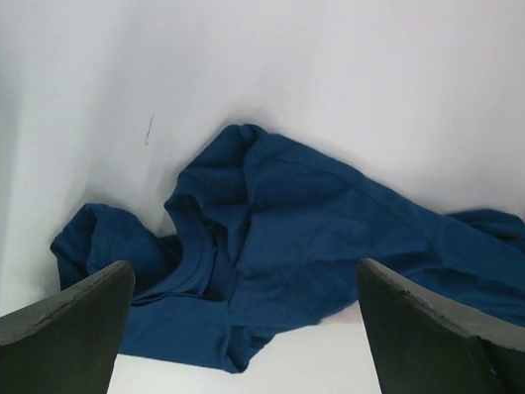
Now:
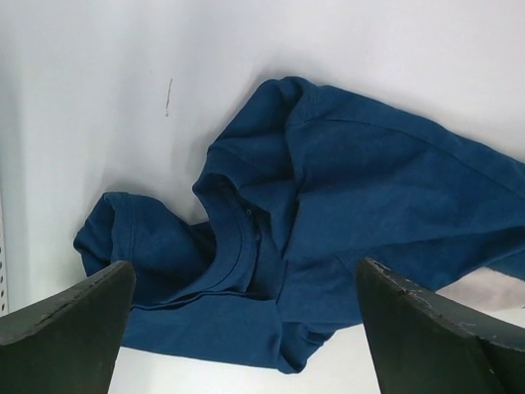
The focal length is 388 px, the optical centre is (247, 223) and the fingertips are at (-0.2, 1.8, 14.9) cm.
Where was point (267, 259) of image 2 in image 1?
[221, 268]
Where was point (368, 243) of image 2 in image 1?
[303, 258]
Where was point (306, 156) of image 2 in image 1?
[258, 186]
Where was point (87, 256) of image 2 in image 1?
[62, 259]
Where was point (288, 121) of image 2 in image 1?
[245, 157]
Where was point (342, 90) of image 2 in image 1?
[288, 138]
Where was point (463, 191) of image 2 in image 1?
[374, 222]
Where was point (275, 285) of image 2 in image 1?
[227, 291]
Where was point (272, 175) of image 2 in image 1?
[230, 200]
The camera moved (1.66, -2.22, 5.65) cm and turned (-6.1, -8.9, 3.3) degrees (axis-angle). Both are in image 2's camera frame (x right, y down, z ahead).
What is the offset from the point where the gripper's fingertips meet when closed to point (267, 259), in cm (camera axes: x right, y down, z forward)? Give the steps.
In image 1: (221, 268)
Lens distortion: small
With the camera's turn undone = (221, 268) rotated by (6.1, 8.9, -3.3) degrees = (283, 226)
Disparity in y = 226 - 259 = -33 px
Pixels from centre = 226 - 223 = 3 px
Depth = (focal length * move down - pixels from centre * move ahead) / disparity = (388 * (-2.22) - 3 * 5.65) / (-33) = (-861.36 - 16.95) / (-33) = -878.31 / (-33) = 26.6 cm
Right of the camera = (x - centre x) * depth / focal length = (267 - 247) * 26.6 / 388 = 1.4 cm
Down from the camera = (y - centre y) * depth / focal length = (259 - 223) * 26.6 / 388 = 2.5 cm
From the fingertips = (right, down, depth) - fingertips = (1.4, 2.5, 26.6) - (-0.2, 1.8, 14.9) = (1.6, 0.7, 11.7) cm
Between the fingers? no
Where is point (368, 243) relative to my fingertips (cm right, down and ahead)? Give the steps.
In image 1: (303, 258)
Lens distortion: small
With the camera's turn undone = (303, 258) rotated by (6.1, 8.9, -3.3) degrees = (367, 212)
Disparity in y = 212 - 243 = -31 px
Pixels from centre = 212 - 223 = -11 px
Depth = (focal length * move down - pixels from centre * move ahead) / disparity = (388 * (-2.22) - (-11) * 5.65) / (-31) = (-861.36 - (-62.15)) / (-31) = -799.21 / (-31) = 25.8 cm
Right of the camera = (x - centre x) * depth / focal length = (368 - 247) * 25.8 / 388 = 8.0 cm
Down from the camera = (y - centre y) * depth / focal length = (243 - 223) * 25.8 / 388 = 1.3 cm
From the fingertips = (right, down, depth) - fingertips = (8.0, 1.3, 25.8) - (-0.2, 1.8, 14.9) = (8.2, -0.5, 10.9) cm
Between the fingers? no
